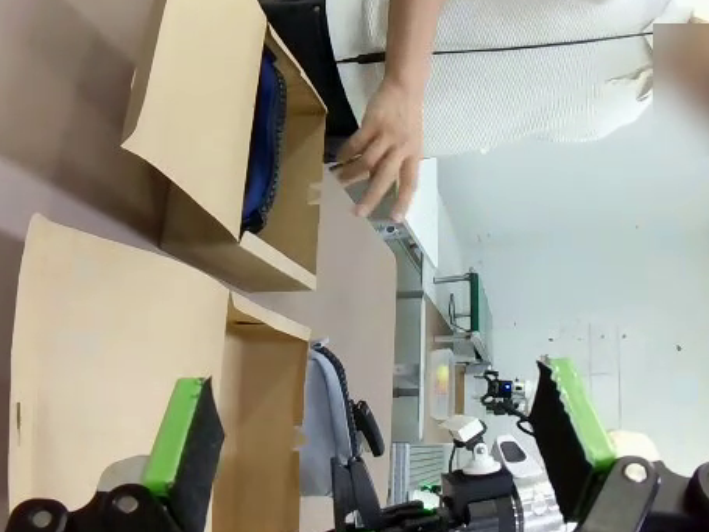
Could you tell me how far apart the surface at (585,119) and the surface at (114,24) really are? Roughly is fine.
approx. 71cm
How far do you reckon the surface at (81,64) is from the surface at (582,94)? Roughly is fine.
approx. 71cm
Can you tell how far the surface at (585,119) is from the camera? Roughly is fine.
approx. 85cm
